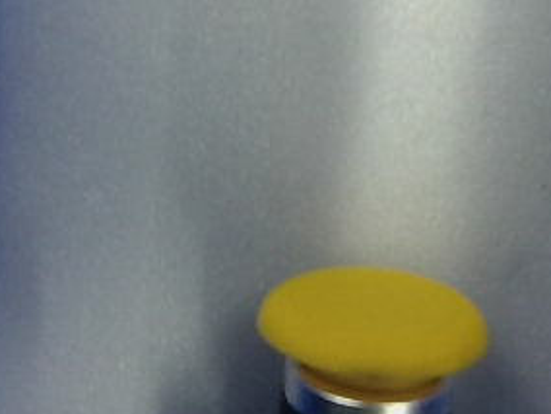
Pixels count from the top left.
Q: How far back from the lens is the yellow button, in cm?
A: 15.7 cm
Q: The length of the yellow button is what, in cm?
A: 4.3 cm
